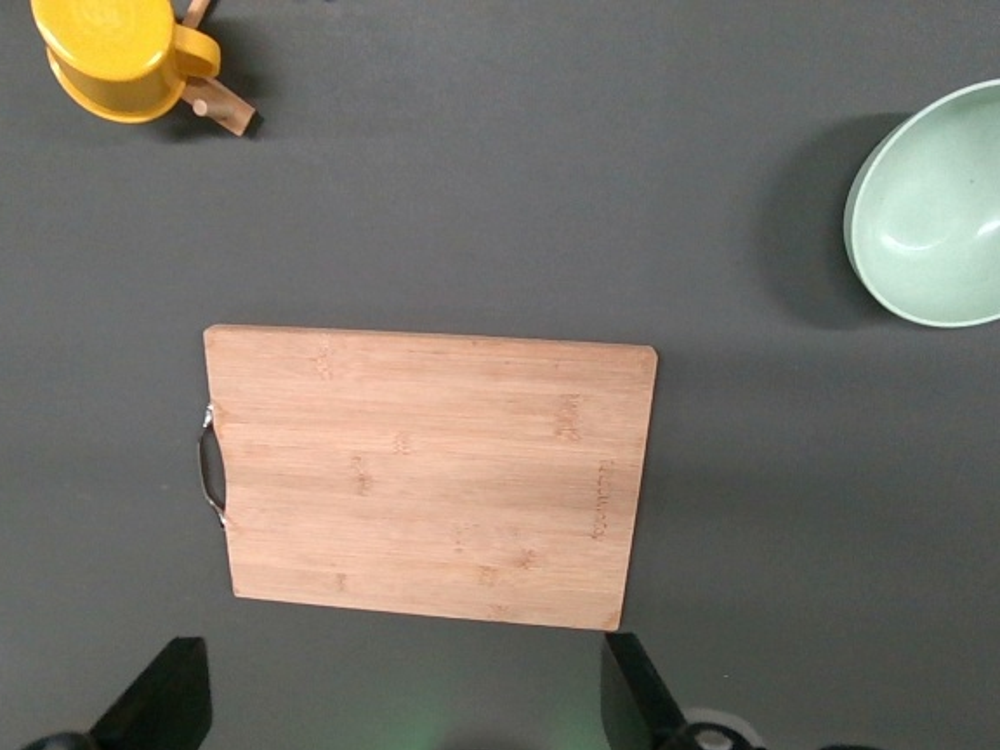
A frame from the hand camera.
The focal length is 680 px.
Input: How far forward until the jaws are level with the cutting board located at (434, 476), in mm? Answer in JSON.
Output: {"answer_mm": 355}
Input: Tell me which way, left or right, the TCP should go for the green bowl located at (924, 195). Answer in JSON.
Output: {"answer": "right"}
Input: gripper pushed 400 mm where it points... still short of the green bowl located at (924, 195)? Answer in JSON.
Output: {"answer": false}
